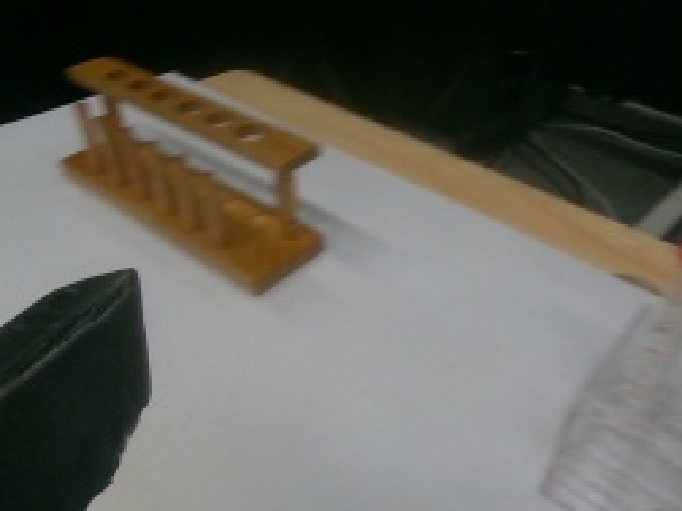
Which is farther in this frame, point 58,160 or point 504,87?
point 504,87

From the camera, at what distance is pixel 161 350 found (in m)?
0.35

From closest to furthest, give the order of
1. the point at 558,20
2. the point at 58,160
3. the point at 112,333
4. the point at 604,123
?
the point at 112,333, the point at 58,160, the point at 558,20, the point at 604,123

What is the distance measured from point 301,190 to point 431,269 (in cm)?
14.1

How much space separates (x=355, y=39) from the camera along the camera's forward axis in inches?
64.96

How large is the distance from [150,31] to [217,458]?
1130 millimetres

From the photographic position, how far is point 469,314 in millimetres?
375

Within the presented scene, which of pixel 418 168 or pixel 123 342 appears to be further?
pixel 418 168

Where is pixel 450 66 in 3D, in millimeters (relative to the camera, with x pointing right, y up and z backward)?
(298, 513, -1581)

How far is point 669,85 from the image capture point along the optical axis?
6.354 feet

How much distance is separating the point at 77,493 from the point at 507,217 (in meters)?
0.46

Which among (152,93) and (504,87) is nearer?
(152,93)

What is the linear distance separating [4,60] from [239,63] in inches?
26.74

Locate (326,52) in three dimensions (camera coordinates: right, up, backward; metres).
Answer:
(-0.041, 0.585, -1.703)

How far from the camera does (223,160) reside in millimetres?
532

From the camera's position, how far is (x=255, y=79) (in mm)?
733

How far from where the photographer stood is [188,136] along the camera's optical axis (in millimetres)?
568

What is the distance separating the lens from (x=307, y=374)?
33.8 cm

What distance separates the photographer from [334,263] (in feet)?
1.37

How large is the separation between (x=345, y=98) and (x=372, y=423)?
150.8 cm

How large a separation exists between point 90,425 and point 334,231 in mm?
379

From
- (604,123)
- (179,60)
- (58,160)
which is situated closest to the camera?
(58,160)

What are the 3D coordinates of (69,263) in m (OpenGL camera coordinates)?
(-0.189, -0.006, -0.420)
